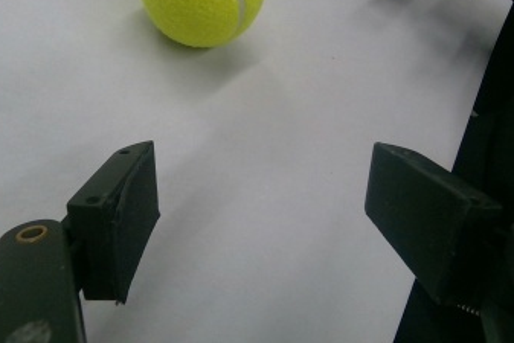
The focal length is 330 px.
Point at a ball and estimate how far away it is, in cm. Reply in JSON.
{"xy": [202, 8], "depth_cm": 15.2}
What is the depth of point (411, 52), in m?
0.286
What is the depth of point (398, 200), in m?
0.089
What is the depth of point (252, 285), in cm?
14.5
